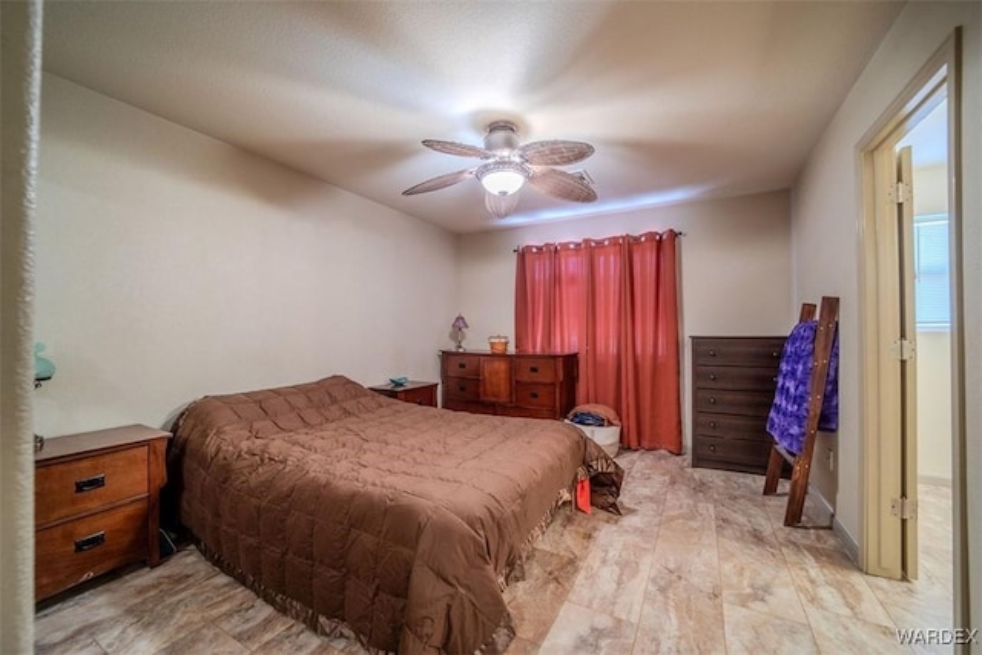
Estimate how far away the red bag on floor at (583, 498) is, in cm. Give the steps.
Opposite edges: (583, 479), (584, 513)
True span ≈ 22.6 cm
Span in pixels = √((584 - 583)² + (513 - 479)²) = 34 px
Focal length ≈ 400 px
Distance = focal length × true span / span in pixels = 400 × 22.6 / 34 = 265.9 cm
